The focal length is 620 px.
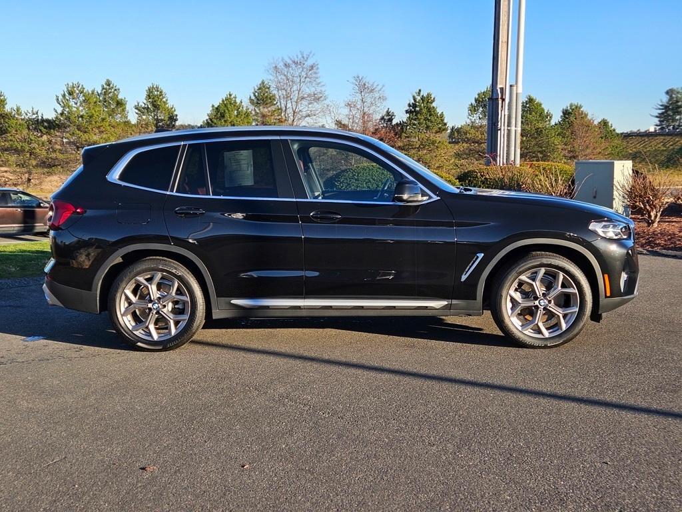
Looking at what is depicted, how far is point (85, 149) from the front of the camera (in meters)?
5.61

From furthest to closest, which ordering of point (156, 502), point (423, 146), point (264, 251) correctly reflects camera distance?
point (423, 146)
point (264, 251)
point (156, 502)

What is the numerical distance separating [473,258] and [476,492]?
8.32 feet

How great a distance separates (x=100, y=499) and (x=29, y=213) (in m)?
16.7

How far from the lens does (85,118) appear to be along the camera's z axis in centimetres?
3984

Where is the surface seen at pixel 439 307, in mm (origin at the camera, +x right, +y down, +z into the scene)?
(838, 435, 5301)

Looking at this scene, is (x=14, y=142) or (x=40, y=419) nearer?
(x=40, y=419)

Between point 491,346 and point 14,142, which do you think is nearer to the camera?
point 491,346

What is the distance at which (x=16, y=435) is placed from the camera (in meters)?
3.75

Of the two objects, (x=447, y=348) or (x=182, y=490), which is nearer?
(x=182, y=490)

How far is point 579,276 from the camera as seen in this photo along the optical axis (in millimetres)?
5184

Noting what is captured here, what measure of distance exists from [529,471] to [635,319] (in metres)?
3.61

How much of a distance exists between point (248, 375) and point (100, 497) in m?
1.81

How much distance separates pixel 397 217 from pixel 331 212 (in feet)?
1.84

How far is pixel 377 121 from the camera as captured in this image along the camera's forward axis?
135ft

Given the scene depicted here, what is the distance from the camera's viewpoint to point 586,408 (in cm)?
398

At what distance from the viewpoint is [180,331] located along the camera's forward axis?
534cm

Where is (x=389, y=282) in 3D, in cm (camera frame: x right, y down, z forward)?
(41, 22, 525)

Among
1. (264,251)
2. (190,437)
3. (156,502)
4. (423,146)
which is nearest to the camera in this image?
(156,502)

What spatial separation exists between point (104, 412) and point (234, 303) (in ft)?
5.11

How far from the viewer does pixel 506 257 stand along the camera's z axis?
532 cm

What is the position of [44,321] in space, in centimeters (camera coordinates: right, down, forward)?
(-310, 69, 650)

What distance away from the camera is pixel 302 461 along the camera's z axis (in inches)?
132
